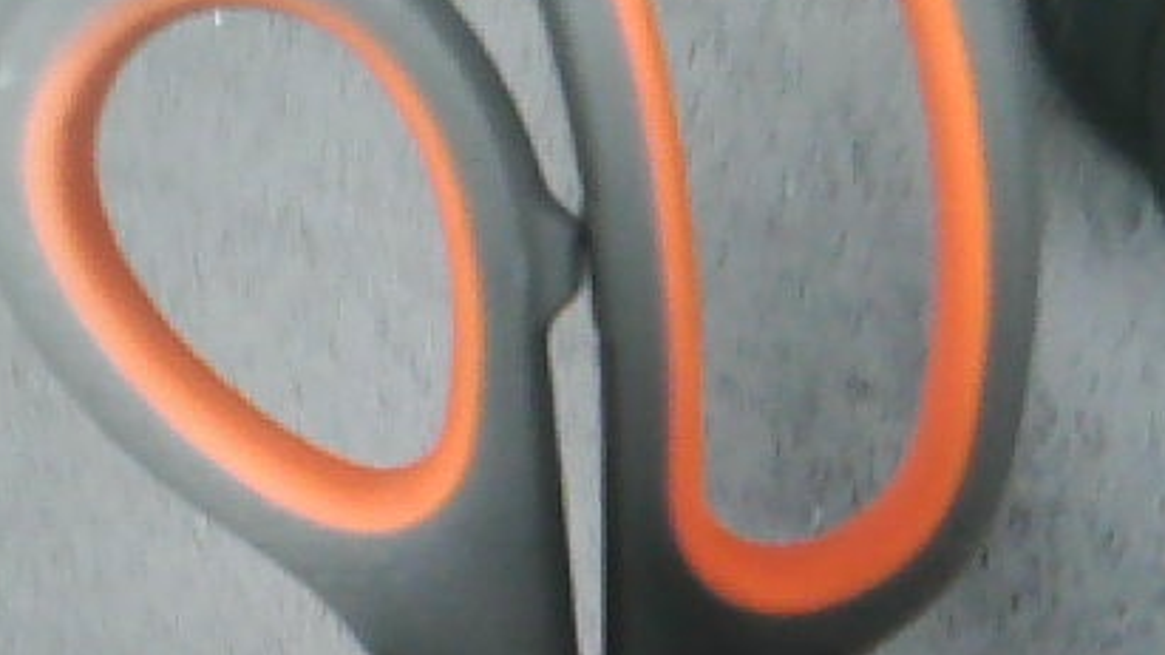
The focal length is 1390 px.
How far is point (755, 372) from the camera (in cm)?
33.8
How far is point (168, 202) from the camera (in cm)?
43.5
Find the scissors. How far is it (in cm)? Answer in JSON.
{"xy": [440, 554], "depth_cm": 10.4}
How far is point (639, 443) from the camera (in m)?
0.103
